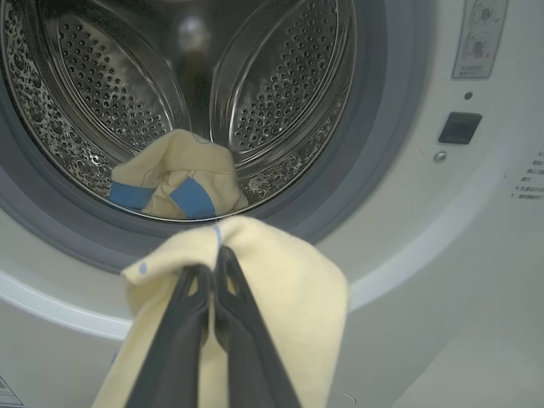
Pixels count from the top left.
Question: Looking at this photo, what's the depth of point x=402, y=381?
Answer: 43.4 centimeters

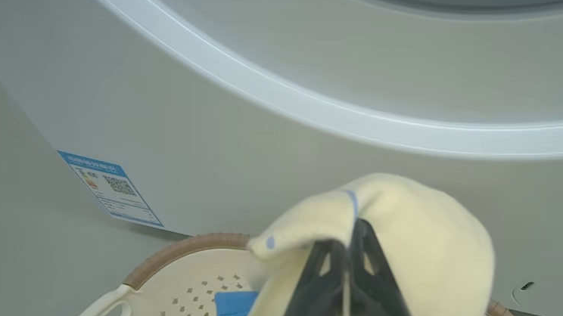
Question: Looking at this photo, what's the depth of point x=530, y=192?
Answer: 20.9 centimeters

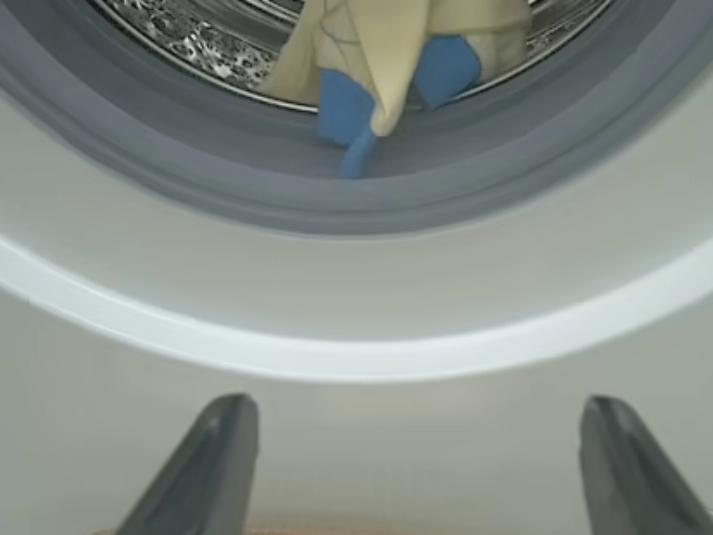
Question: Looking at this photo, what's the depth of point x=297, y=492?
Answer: 49.3 centimeters

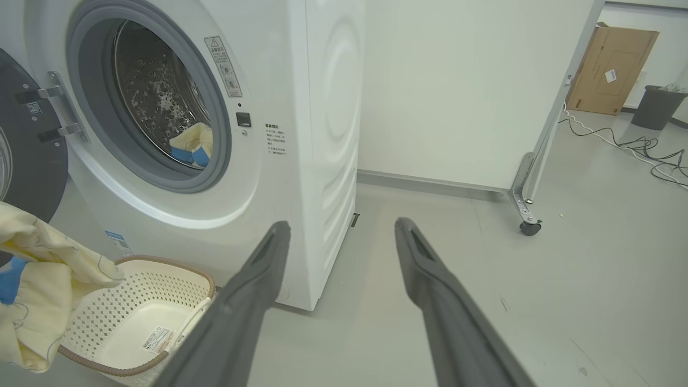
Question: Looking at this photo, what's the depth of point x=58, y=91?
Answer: 46.9 centimeters

